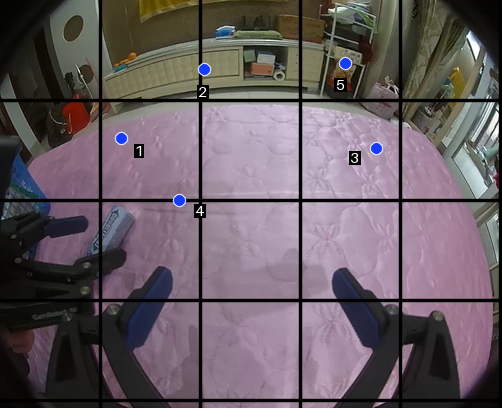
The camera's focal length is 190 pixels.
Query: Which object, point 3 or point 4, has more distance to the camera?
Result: point 3
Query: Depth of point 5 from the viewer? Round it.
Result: 93 cm
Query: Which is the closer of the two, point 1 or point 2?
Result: point 1
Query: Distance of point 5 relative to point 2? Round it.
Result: 100 cm
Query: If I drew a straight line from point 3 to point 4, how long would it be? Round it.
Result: 28 cm
